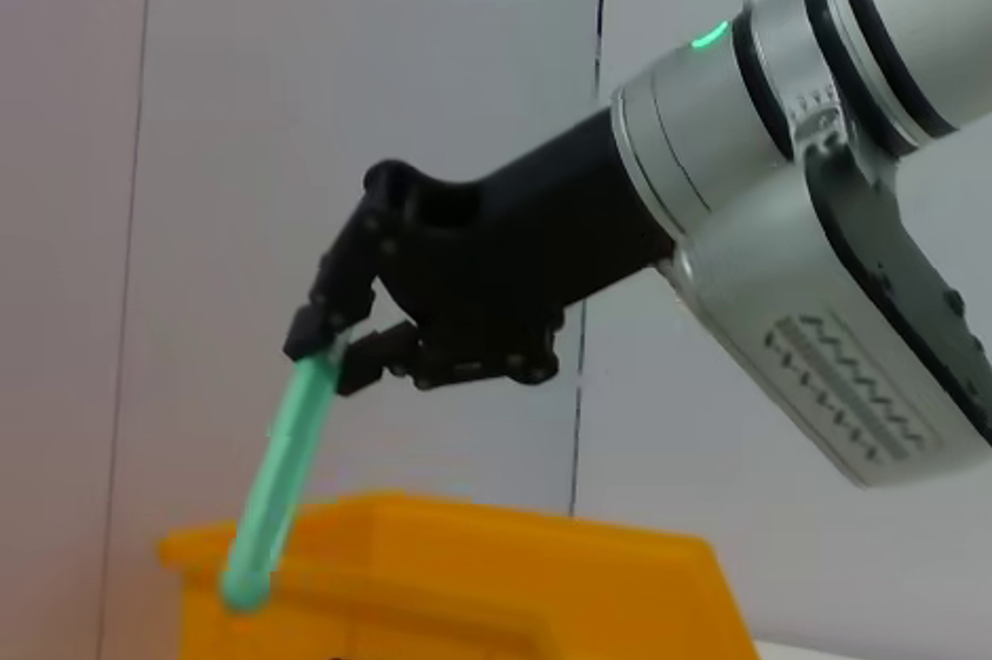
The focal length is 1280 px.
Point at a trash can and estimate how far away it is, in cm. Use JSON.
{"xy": [465, 602], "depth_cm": 45.6}
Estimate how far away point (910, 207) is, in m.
0.837
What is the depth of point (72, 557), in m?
0.540
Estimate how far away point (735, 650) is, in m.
0.546
